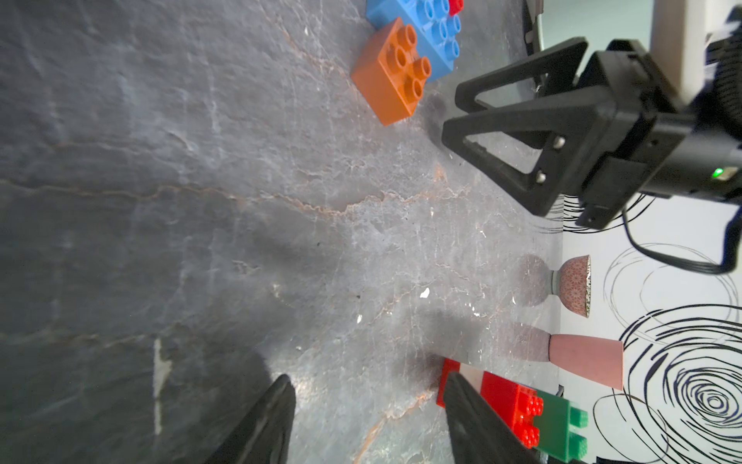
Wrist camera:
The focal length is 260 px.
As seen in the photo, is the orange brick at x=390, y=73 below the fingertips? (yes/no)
No
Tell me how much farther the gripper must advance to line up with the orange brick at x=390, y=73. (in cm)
7.8 cm
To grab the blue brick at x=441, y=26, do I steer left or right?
Right
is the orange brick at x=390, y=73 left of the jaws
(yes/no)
No
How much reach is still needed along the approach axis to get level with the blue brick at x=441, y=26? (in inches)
4.8 in
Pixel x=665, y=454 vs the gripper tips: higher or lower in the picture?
Lower
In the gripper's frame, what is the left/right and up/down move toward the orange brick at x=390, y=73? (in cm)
1.1 cm right / 9.6 cm up
